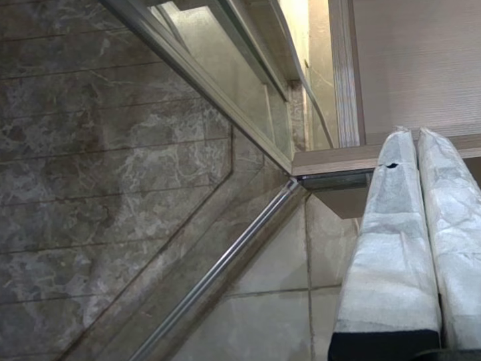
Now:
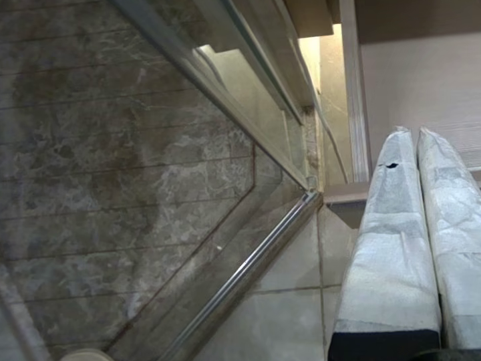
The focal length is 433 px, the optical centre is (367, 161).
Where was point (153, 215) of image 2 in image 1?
[115, 206]
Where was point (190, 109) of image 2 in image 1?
[159, 85]
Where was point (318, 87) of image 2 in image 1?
[306, 59]
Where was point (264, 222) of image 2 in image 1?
[243, 214]
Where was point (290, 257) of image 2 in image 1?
[275, 253]
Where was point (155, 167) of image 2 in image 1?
[119, 151]
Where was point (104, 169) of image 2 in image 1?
[60, 153]
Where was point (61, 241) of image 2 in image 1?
[7, 236]
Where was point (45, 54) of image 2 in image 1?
out of view
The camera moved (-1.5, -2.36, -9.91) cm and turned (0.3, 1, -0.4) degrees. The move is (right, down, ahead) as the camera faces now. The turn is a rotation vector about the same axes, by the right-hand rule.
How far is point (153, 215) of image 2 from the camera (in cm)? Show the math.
Same point in image 1: (115, 206)
Lens distortion: small
Without the rotation = (115, 206) rotated by (-0.3, -1, 0.4) degrees = (104, 207)
Disparity in x = 104 - 153 = -49 px
Pixels from centre = 104 - 367 = -263 px
Depth = (focal length * move right - pixels from centre * move ahead) / disparity = (433 * (-1.5) - (-263) * (-9.91)) / (-49) = (-649.5 - 2606.33) / (-49) = -3255.83 / (-49) = 66.4 cm
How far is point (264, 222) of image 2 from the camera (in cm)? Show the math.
Same point in image 1: (243, 214)
Lens distortion: small
Without the rotation = (243, 214) rotated by (-0.3, -1, 0.4) degrees = (234, 216)
Disparity in x = 234 - 264 = -30 px
Pixels from centre = 234 - 367 = -133 px
Depth = (focal length * move right - pixels from centre * move ahead) / disparity = (433 * (-1.5) - (-133) * (-9.91)) / (-30) = (-649.5 - 1318.03) / (-30) = -1967.53 / (-30) = 65.6 cm
